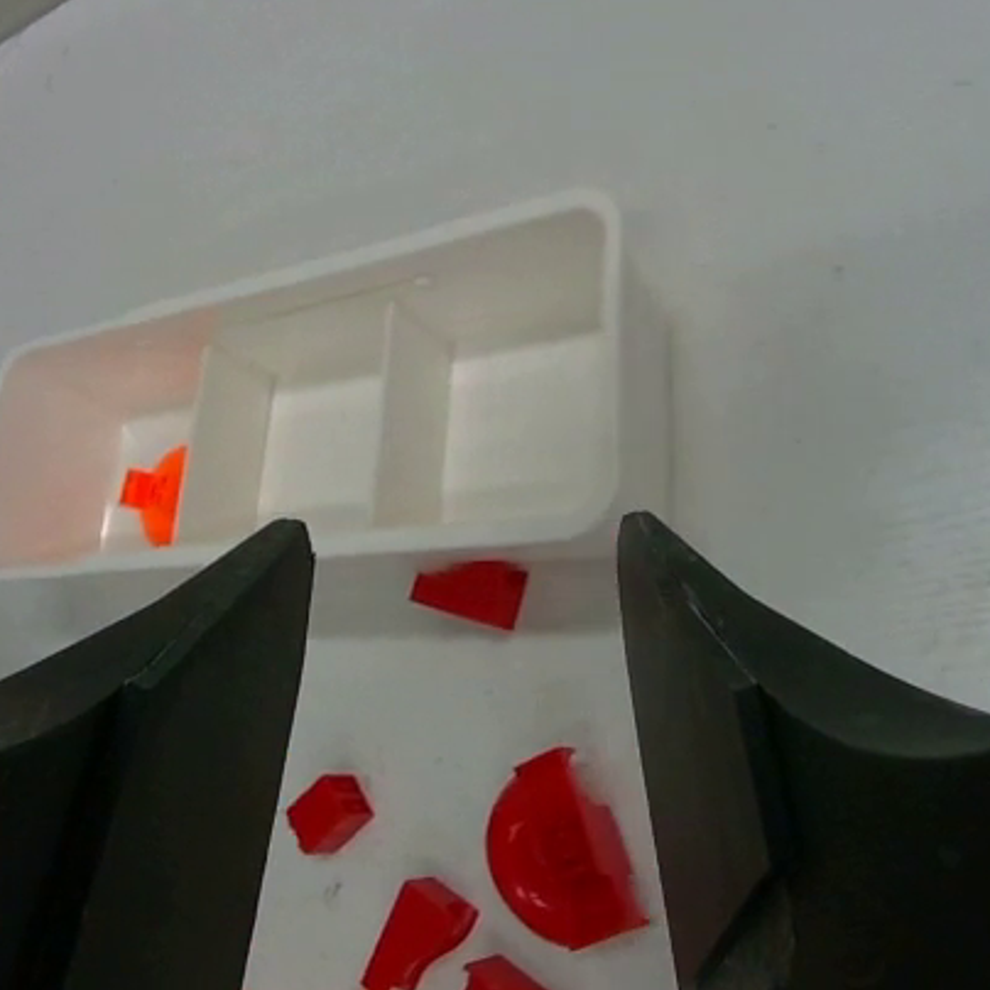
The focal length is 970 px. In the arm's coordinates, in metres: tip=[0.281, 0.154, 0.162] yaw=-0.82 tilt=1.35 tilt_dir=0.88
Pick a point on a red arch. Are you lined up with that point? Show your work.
Red arch: pixel (567, 849)
Going straight down, the gripper lands at: (766, 675)
Error right in the image ≈ -0.052 m
Error up in the image ≈ -0.041 m
Image right, in the arm's axes = (cos(yaw), sin(yaw)) = (cos(-0.82), sin(-0.82)) = (0.682, -0.731)
Image up, in the arm's axes = (-sin(yaw), cos(yaw)) = (0.731, 0.682)
Move = error right × image right + error up × image up = -0.052 × (0.682, -0.731) + (-0.041) × (0.731, 0.682) = (-0.065, 0.010) m
Goal = tip + move = (0.281, 0.154) + (-0.065, 0.010) = (0.216, 0.164) m
Length of the move = √((-0.065)² + 0.010²) = 0.066 m
Lined up (within 0.02 m)? 0.066 ≥ 0.02, so no
